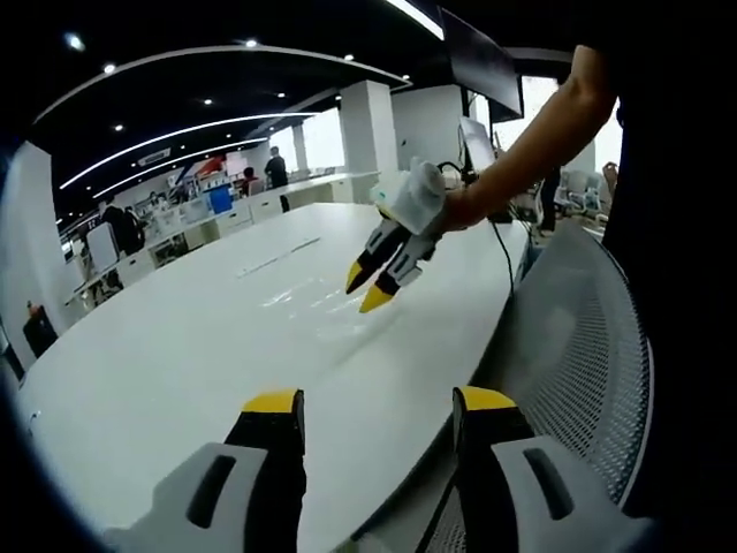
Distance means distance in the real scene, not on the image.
**I'm wondering how far the spot at (249, 391) is from the spot at (525, 361). Reply in plain English.**
~340 millimeters

**The spot at (311, 160) is how far from the camera? Reply in plain English.**
That's 5361 millimeters.

**At what distance from the camera does the spot at (177, 368) appear? Reply in plain English.**
Estimated at 289 millimeters.

**Which sits further from the lens, the spot at (525, 361) or the spot at (397, 371)? Reply in plain English.**
the spot at (397, 371)

**Measured from the camera, is the spot at (511, 305) farther than the spot at (206, 424)?**
Yes

**Please report the distance between the lens and the spot at (249, 391). Reply in plain English.**
Roughly 262 millimeters from the viewpoint.

